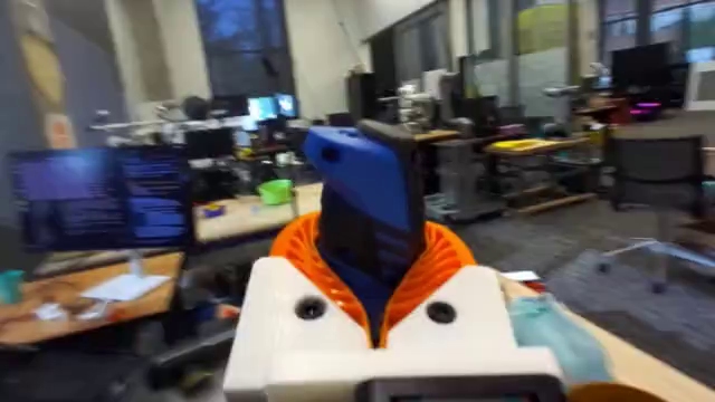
In this photo, of the point at x=407, y=212 and the point at x=150, y=158, the one closer to the camera is the point at x=407, y=212.
In this photo, of the screwdriver located at x=363, y=195 and the point at x=78, y=169, the one closer to the camera is the screwdriver located at x=363, y=195.
In this photo, of the point at x=382, y=252 and the point at x=34, y=225, the one closer to the camera is the point at x=382, y=252.
